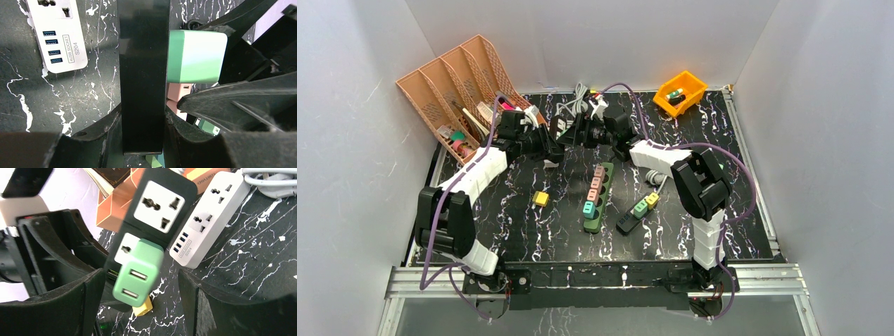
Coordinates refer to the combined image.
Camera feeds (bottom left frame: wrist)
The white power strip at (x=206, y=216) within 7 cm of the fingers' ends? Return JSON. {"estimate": false}
